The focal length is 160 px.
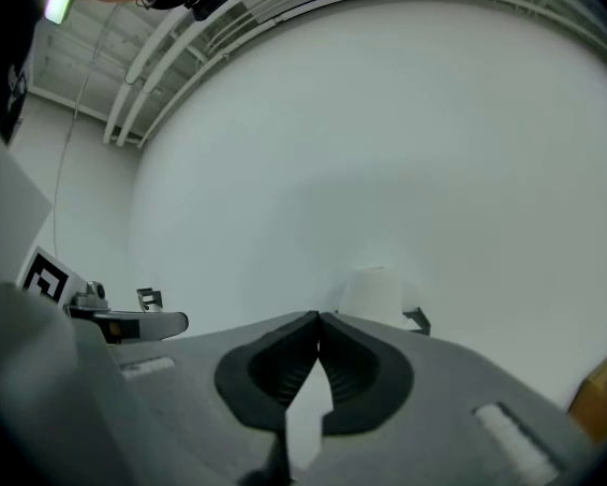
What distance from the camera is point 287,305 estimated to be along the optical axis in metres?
0.38

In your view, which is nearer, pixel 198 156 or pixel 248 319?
pixel 248 319

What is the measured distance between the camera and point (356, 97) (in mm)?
313

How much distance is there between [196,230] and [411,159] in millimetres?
696

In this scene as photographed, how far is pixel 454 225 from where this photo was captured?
0.23 metres

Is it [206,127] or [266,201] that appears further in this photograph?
[206,127]

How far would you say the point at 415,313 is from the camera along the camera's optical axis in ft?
0.83

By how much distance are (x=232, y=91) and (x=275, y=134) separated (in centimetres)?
49.0

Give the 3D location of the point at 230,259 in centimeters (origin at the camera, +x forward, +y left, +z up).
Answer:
(46.7, 22.0, -4.9)

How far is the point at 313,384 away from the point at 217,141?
2.888 ft

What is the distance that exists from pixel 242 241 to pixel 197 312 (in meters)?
0.37

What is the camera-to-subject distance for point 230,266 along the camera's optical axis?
1.530ft

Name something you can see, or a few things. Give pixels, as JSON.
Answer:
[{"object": "holder", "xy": [415, 322]}, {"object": "roll", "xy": [378, 291]}]

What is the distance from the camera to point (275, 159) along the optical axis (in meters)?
0.41

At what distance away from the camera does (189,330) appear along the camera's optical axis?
22.84 inches

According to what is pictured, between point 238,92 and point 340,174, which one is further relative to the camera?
point 238,92

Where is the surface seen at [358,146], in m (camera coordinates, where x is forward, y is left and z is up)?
(0.314, -0.122, 0.215)

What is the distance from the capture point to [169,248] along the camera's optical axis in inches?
26.07
